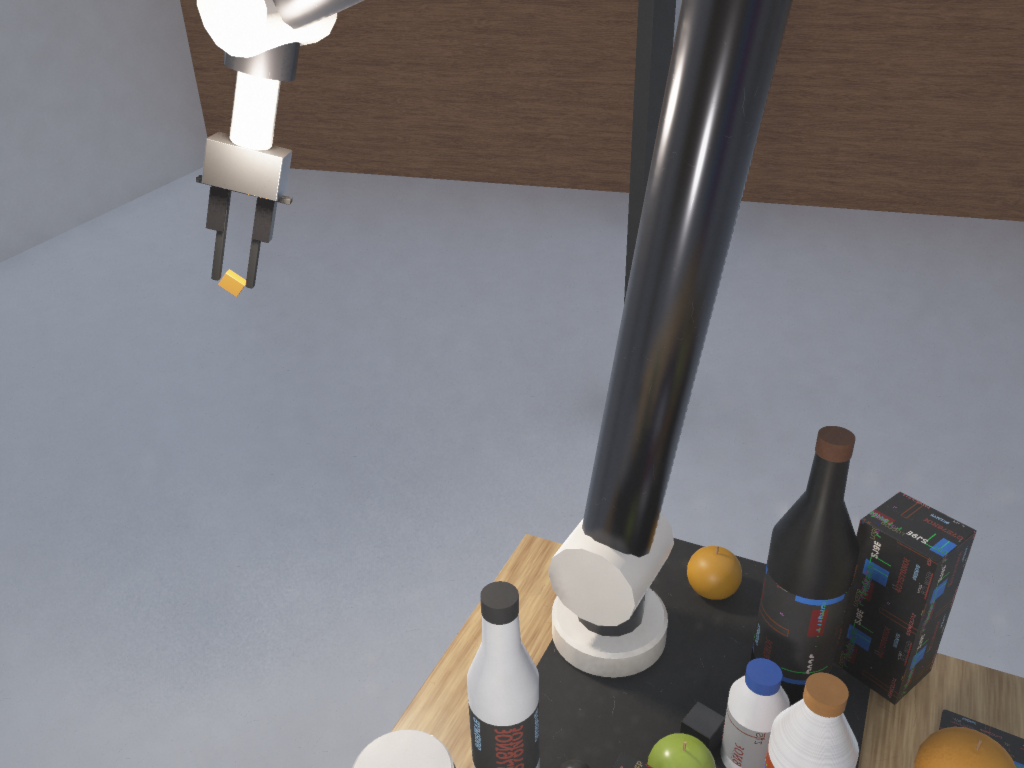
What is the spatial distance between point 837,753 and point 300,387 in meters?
2.179

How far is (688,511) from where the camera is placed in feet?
6.724

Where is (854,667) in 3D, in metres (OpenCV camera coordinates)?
(0.348, 0.288, 0.866)

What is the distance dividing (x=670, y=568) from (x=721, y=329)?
1971 mm

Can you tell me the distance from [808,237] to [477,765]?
3.264m

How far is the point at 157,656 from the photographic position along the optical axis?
169.7 cm

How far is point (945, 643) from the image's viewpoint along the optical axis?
5.513 feet

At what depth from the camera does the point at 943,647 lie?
65.81 inches

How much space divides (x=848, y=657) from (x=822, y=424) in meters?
1.590

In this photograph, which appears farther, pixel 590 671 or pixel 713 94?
pixel 590 671

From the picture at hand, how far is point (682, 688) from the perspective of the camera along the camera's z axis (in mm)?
864

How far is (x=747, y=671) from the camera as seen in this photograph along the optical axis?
2.422 feet

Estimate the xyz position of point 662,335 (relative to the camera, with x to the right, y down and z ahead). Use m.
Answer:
(0.121, -0.039, 0.683)

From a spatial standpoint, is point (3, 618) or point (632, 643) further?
point (3, 618)

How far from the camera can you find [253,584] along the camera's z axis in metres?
1.867

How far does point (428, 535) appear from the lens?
1995 mm

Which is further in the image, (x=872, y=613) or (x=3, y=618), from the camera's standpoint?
(x=3, y=618)
